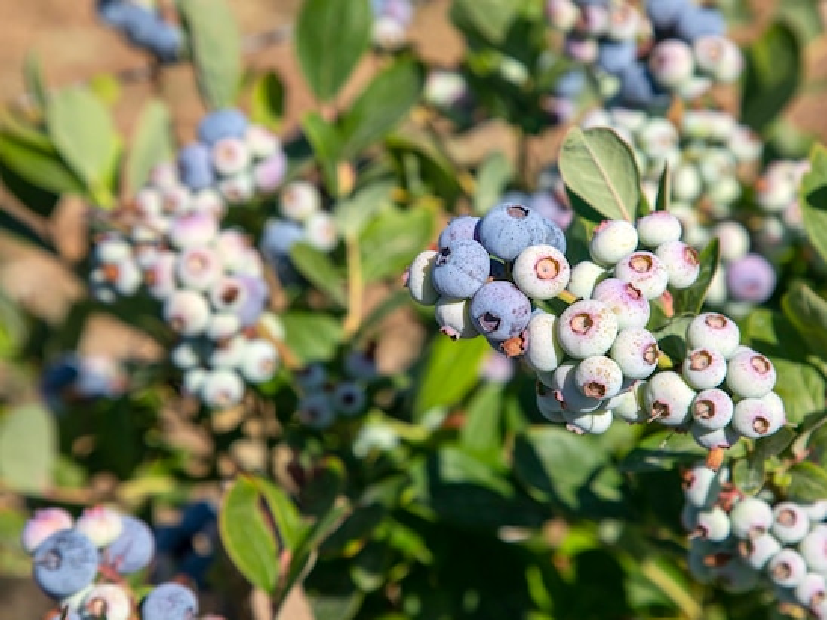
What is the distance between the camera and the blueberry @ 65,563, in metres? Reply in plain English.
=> I'd say 0.386 metres.
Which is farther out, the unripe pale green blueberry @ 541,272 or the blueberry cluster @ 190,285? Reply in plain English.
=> The blueberry cluster is more distant.
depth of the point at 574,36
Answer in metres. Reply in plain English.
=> It's 0.499 metres away.
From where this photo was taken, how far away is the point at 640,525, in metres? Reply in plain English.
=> About 0.435 metres from the camera.
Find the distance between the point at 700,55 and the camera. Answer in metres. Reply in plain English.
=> 0.475 metres.
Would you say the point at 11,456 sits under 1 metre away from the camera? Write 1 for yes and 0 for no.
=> 1
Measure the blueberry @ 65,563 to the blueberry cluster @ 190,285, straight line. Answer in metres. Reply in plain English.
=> Looks like 0.100 metres.
